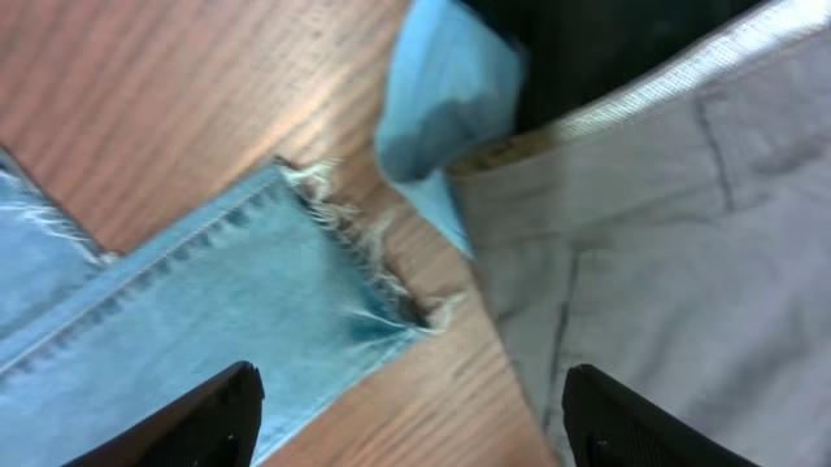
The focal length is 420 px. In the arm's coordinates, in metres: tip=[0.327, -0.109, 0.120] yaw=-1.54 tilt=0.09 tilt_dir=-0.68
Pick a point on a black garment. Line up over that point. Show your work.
Black garment: pixel (595, 40)
Where the gripper would land: (398, 213)
Error right in the picture ≈ 0.079 m
Error up in the picture ≈ 0.079 m
Picture right, in the arm's axes = (cos(yaw), sin(yaw)) = (cos(-1.54), sin(-1.54)) = (0.031, -1.000)
Picture up, in the arm's axes = (-sin(yaw), cos(yaw)) = (1.000, 0.031)
Move = error right * picture right + error up * picture up = 0.079 * (0.031, -1.000) + 0.079 * (1.000, 0.031) = (0.081, -0.077) m
Goal = tip + move = (0.327, -0.109) + (0.081, -0.077) = (0.408, -0.186) m
Length of the move = sqrt(0.081^2 + (-0.077)^2) = 0.112 m
Lined up before the move (within 0.02 m)? 0.112 >= 0.02, so no
